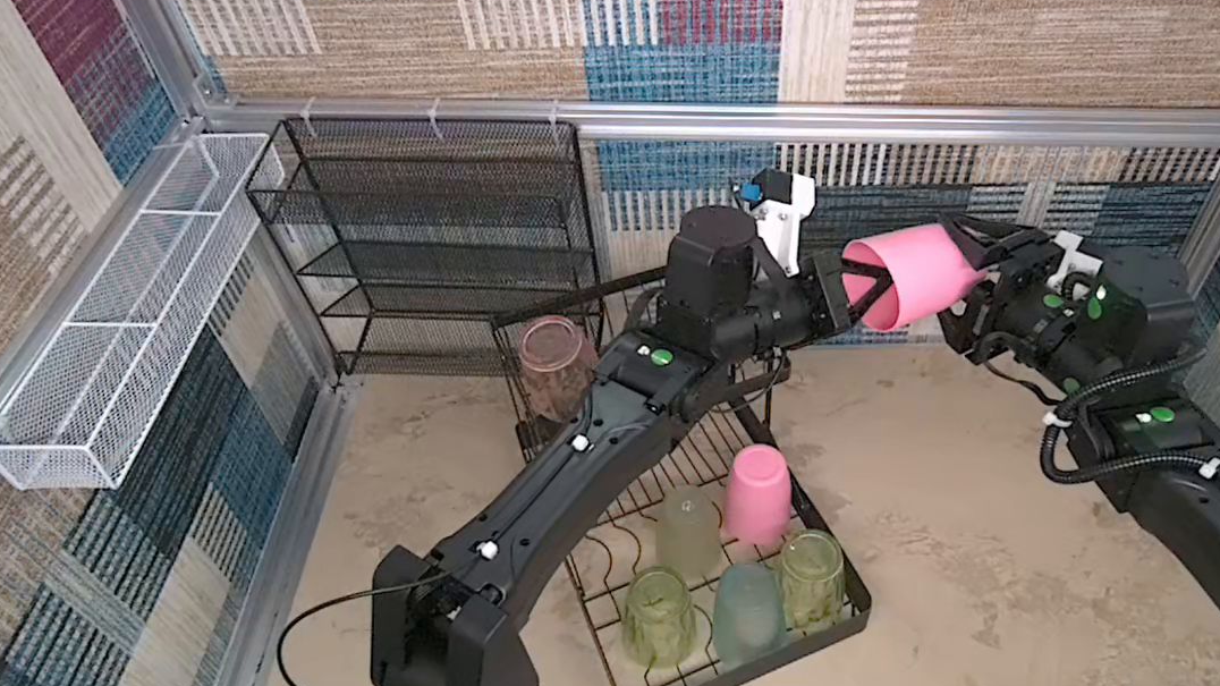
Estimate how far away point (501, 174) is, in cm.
104.0
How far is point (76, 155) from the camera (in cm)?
78.2
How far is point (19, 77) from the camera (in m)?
0.71
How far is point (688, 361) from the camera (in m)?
0.62
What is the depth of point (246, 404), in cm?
106.5
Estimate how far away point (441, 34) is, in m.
0.90
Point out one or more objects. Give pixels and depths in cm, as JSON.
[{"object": "bright green translucent cup", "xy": [811, 572], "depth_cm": 89.3}, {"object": "teal translucent cup", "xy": [750, 606], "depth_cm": 85.5}, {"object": "pale green translucent cup", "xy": [689, 517], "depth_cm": 92.7}, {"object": "green cup", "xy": [660, 618], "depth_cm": 88.6}, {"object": "pink cup left edge", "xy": [760, 474], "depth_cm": 94.5}, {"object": "black mesh shelf unit", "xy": [395, 235], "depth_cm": 111.4}]
